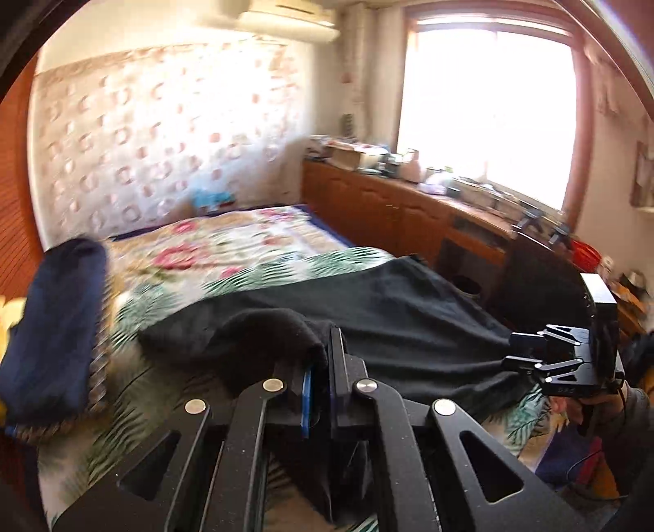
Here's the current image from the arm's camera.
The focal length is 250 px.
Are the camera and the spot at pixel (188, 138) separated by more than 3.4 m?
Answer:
No.
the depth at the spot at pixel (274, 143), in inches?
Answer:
73.0
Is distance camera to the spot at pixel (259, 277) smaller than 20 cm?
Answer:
No.
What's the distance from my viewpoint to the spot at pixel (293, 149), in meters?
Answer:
1.964
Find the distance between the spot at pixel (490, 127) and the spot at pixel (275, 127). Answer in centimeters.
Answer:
160.4
